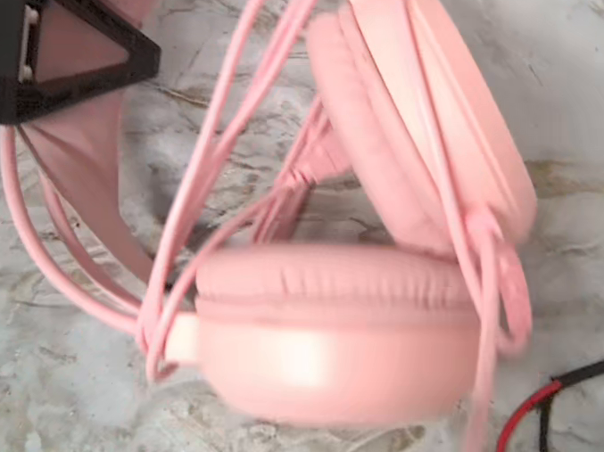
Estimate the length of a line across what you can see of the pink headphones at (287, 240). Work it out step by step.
Actual size ≈ 15.1 cm
Endpoints: (148, 375), (473, 62)
Apparent size = √((473 − 148)² + (375 − 62)²) = 451 px
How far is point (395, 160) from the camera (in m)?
0.20
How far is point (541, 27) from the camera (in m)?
0.33
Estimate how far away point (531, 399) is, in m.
0.25
